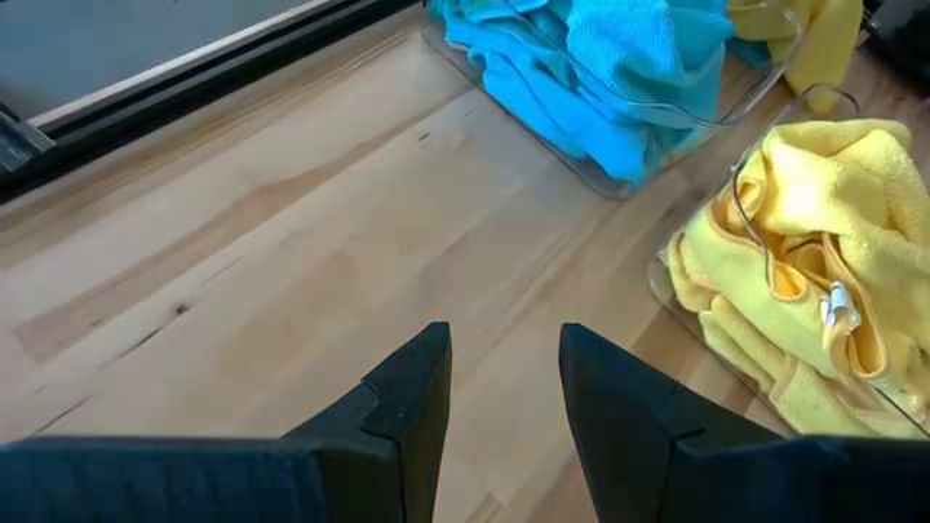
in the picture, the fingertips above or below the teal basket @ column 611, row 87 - below
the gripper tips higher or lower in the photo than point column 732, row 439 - higher
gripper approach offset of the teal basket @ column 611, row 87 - 8.6in
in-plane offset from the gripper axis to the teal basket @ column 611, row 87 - 3.1in to the right / 2.4in up
